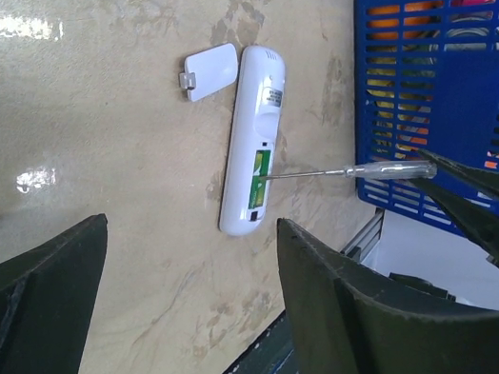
- If the gripper were to line up with the blue basket located at 431,15, would it shift left or right?
- Right.
- The blue basket located at 431,15: still ahead of the fingertips after they advance 5 in in the direction they face?
- Yes.
